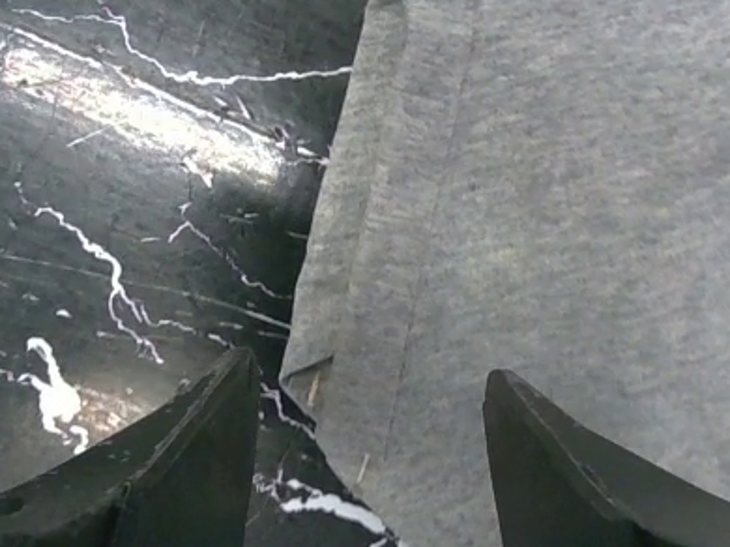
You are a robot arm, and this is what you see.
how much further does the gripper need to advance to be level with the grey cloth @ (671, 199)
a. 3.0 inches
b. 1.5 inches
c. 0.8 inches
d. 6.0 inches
b. 1.5 inches
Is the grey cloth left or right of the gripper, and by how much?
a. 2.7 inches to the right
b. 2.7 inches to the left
a. 2.7 inches to the right
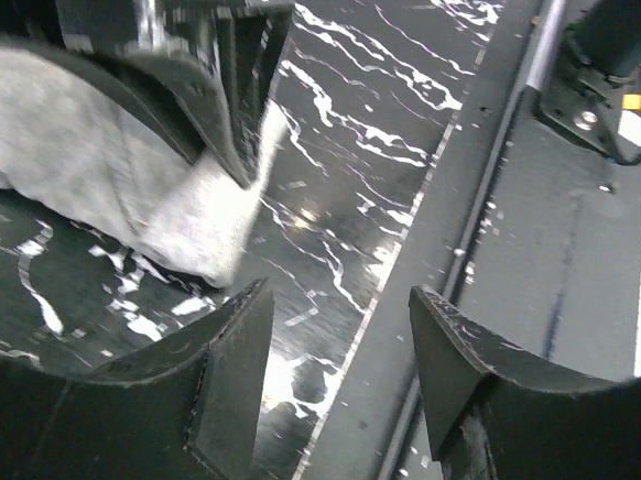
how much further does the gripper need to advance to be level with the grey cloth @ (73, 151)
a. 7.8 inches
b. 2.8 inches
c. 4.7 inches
b. 2.8 inches
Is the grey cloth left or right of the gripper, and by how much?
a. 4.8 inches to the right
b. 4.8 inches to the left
b. 4.8 inches to the left
